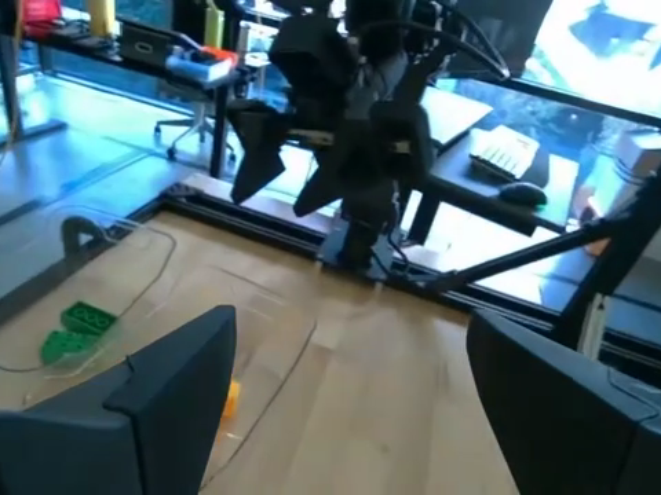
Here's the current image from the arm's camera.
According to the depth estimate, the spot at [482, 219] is 111 cm from the camera.
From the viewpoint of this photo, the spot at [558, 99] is 311 cm away.
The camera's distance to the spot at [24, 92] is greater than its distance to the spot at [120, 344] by 301 cm.
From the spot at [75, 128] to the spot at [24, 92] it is 83 cm.
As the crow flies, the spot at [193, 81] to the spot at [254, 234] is 149 cm.
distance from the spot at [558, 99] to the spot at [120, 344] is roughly 336 cm
